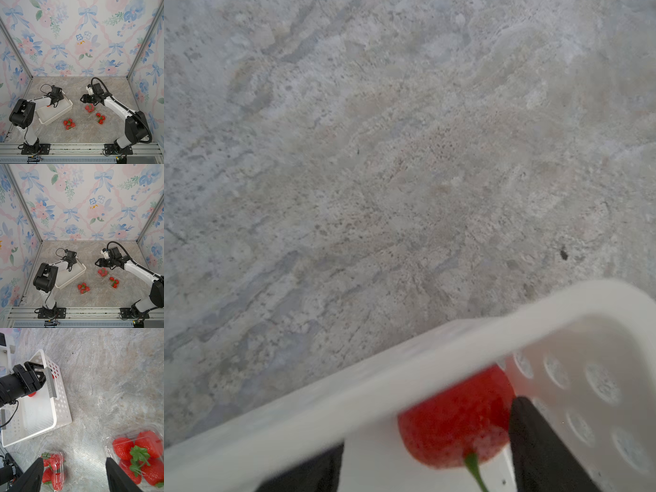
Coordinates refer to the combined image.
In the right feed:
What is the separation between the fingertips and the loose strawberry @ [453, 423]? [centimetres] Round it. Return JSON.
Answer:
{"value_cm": 1}
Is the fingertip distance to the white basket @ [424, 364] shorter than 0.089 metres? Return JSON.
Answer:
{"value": true}
